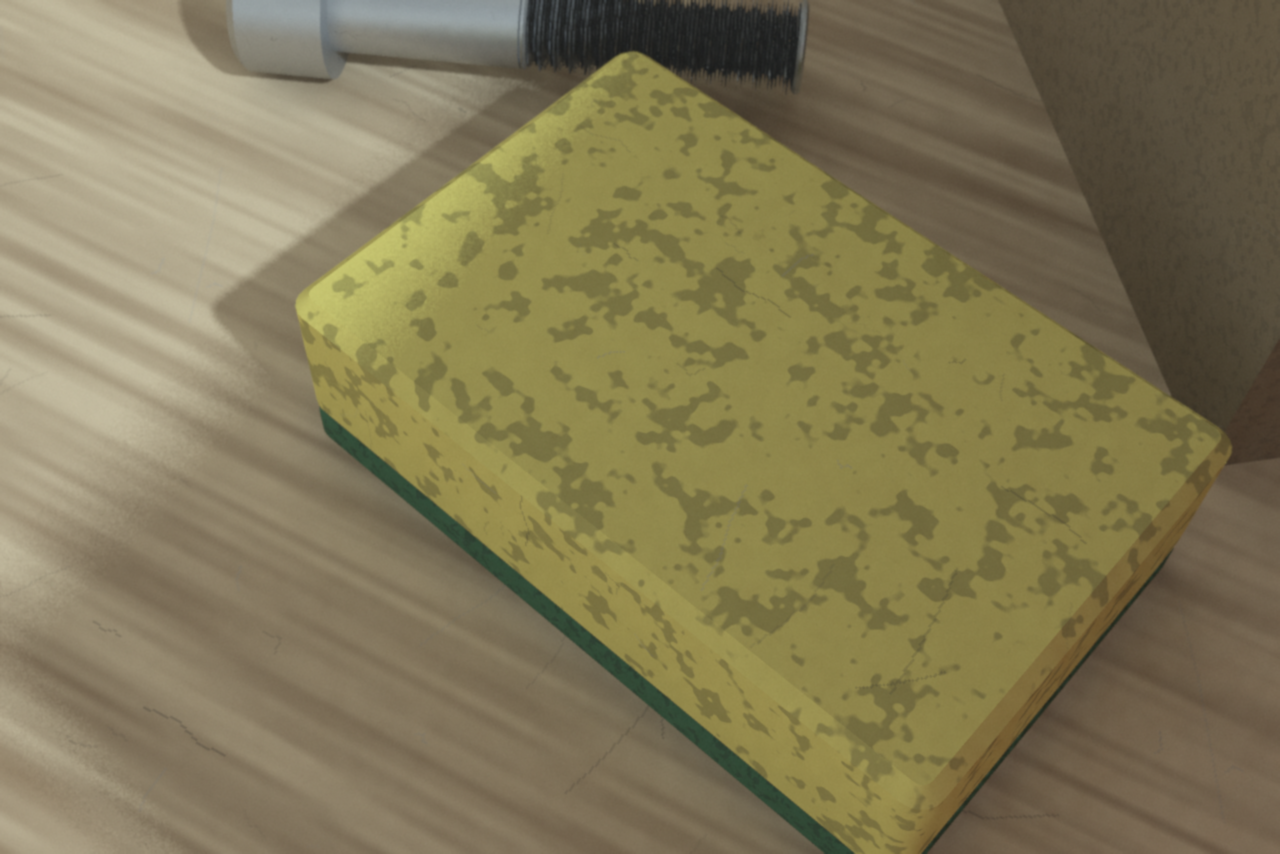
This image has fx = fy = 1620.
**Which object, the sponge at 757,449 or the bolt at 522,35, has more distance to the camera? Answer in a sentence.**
Of the sponge at 757,449 and the bolt at 522,35, the more distant from the viewpoint is the bolt.

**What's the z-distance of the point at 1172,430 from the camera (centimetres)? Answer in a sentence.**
By my estimate, the point at 1172,430 is 20.5 cm from the camera.

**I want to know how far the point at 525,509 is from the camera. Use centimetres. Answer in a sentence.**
In this image, the depth of the point at 525,509 is roughly 20.0 cm.

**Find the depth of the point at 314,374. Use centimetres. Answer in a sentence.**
In camera coordinates, the point at 314,374 has a depth of 22.3 cm.

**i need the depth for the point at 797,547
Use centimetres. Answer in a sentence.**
In this image, the depth of the point at 797,547 is roughly 19.3 cm.

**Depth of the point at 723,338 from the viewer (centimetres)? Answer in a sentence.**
Looking through the camera, the point at 723,338 is about 21.1 cm away.

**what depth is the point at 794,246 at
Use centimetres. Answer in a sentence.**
The camera sees the point at 794,246 at a depth of 22.0 cm.

